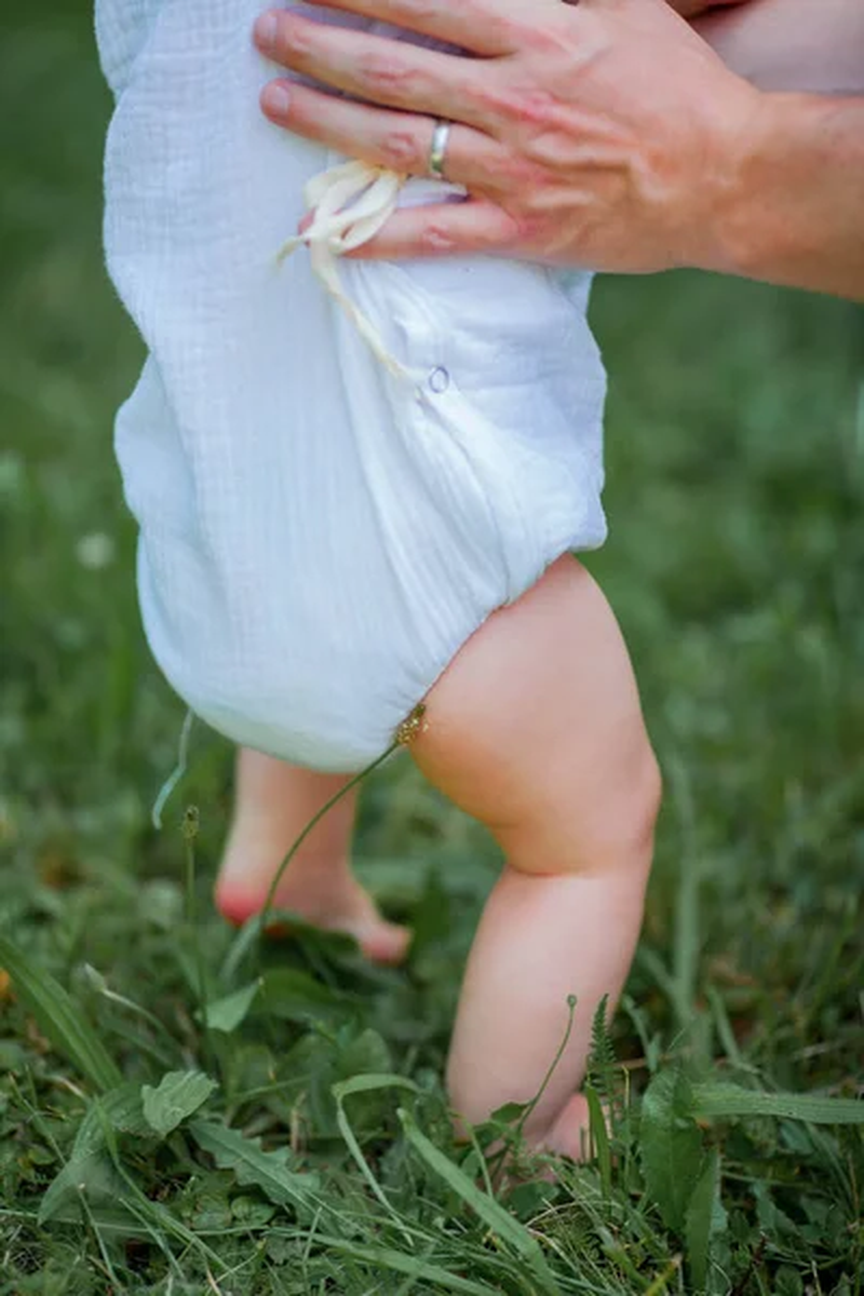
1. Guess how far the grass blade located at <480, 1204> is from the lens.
35.1 inches
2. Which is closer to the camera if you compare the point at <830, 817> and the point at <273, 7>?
the point at <273, 7>
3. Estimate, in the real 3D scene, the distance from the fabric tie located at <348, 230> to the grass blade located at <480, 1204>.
13.7 inches
